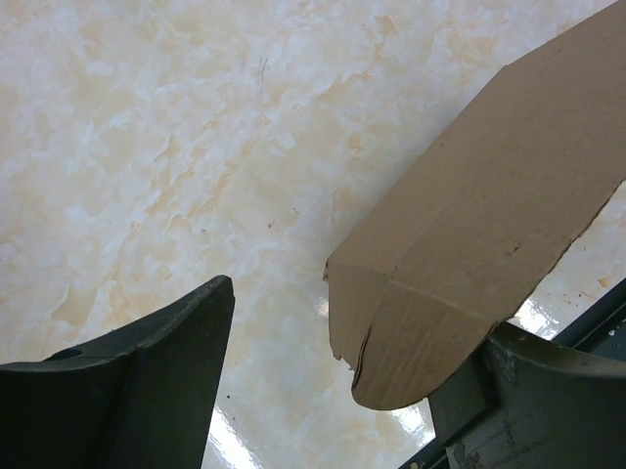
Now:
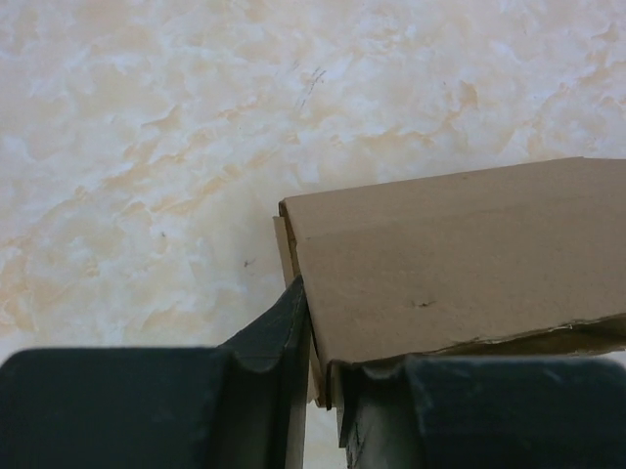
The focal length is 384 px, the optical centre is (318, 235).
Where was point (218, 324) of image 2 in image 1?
[268, 275]
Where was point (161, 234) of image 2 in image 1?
[201, 230]
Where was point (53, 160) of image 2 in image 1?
[106, 212]
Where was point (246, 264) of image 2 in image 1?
[270, 225]
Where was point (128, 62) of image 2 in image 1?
[123, 119]
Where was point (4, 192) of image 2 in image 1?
[85, 248]
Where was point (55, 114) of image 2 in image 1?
[92, 180]
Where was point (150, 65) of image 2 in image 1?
[139, 115]
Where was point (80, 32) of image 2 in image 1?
[81, 113]
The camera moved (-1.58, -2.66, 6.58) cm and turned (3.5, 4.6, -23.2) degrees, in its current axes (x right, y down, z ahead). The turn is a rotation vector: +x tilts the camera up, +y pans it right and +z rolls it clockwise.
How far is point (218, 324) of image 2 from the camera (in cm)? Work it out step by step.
Match in image 1: (268, 275)
Lens distortion: small
Corrected for the turn = (268, 275) rotated by (-3.5, -4.6, 23.2) degrees = (220, 269)
Parallax in y = 269 - 324 = -55 px
Pixels from centre = 269 - 235 = 34 px
Depth = (focal length * move down - pixels from centre * move ahead) / parallax = (384 * (-2.66) - 34 * 6.58) / (-55) = (-1021.44 - 223.72) / (-55) = -1245.16 / (-55) = 22.6 cm
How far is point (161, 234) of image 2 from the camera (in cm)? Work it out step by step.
Match in image 1: (201, 230)
Lens distortion: small
Corrected for the turn = (201, 230) rotated by (-3.5, -4.6, 23.2) degrees = (175, 200)
Parallax in y = 200 - 234 = -34 px
Pixels from centre = 200 - 235 = -35 px
Depth = (focal length * move down - pixels from centre * move ahead) / parallax = (384 * (-2.66) - (-35) * 6.58) / (-34) = (-1021.44 - (-230.3)) / (-34) = -791.14 / (-34) = 23.3 cm
